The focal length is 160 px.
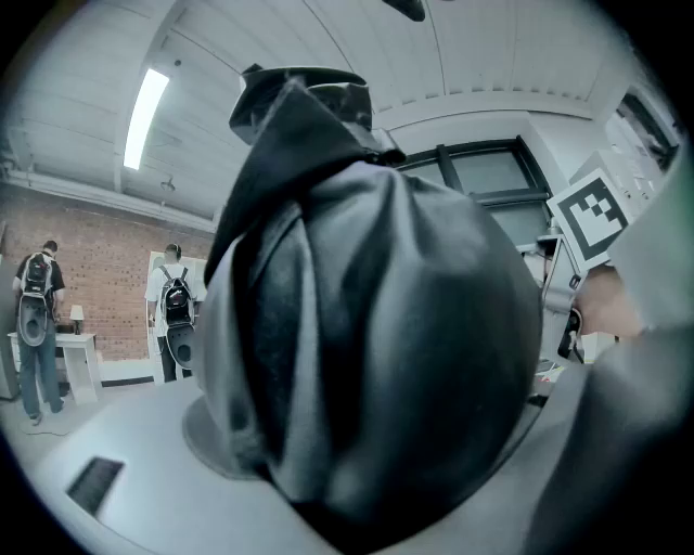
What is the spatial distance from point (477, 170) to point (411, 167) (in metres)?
0.669

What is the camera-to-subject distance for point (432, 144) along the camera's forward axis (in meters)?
1.222

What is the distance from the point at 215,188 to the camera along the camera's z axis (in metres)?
1.856

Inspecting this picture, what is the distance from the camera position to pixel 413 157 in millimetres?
1383

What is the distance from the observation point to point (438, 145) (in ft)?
3.946

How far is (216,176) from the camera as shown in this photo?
1.641 metres

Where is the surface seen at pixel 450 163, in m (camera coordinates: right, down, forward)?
(0.965, -1.047, 1.154)

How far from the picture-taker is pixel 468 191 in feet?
3.700

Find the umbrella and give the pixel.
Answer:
[370, 346]

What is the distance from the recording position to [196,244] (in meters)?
2.224

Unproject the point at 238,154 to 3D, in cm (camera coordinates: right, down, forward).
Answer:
(-124.0, -143.1, 142.2)

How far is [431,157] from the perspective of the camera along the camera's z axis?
135.2 centimetres
